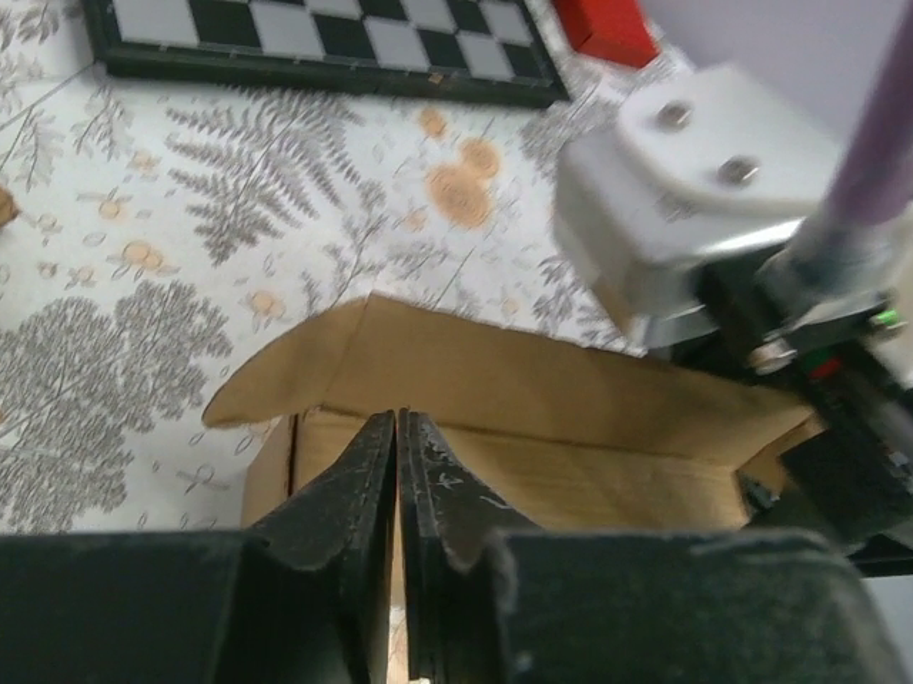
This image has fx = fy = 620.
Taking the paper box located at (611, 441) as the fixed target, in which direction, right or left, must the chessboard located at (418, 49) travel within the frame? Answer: right
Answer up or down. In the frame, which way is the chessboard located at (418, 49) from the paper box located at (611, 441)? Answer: up
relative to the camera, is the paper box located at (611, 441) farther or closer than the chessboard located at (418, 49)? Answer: closer
